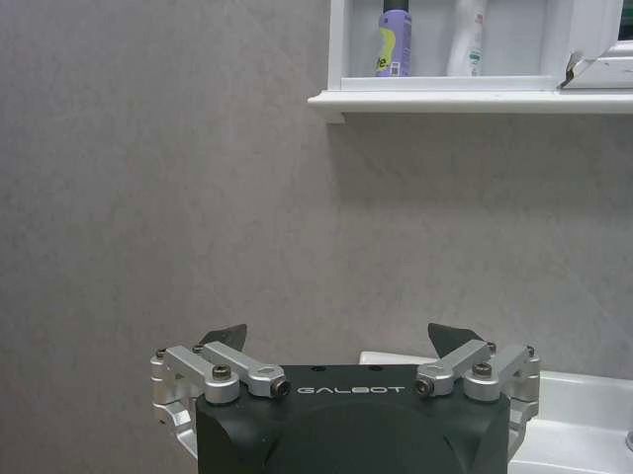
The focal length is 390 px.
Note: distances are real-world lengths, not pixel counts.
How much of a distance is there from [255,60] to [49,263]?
0.546 metres

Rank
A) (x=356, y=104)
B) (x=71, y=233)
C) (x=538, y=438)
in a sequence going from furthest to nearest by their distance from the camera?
(x=71, y=233), (x=538, y=438), (x=356, y=104)

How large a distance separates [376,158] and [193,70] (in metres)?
0.334

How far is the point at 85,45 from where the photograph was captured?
2.175 feet

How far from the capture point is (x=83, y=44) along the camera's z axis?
2.176ft

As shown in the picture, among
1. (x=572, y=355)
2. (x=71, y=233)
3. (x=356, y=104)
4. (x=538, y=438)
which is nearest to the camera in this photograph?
(x=356, y=104)

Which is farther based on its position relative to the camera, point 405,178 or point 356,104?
point 405,178

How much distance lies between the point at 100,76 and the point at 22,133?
0.648ft

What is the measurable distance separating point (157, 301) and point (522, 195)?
631mm

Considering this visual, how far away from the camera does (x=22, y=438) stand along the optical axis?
809mm

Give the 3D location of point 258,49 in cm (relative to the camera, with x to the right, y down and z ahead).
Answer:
(-9.4, -30.3, 60.6)

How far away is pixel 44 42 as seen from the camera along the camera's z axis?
2.222 feet

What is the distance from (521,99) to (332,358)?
47.1 cm

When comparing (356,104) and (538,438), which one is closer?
(356,104)

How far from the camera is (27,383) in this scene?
2.583 ft

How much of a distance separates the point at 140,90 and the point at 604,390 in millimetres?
860

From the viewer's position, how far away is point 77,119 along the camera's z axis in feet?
2.246

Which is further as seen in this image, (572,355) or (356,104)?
(572,355)

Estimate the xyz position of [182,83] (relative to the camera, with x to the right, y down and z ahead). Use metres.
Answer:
(-0.226, -0.264, 0.638)

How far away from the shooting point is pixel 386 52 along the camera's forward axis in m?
0.509

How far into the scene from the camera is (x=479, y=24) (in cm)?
50.0

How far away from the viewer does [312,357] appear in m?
0.662

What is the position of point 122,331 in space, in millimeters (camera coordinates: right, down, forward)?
(-371, 169, 726)
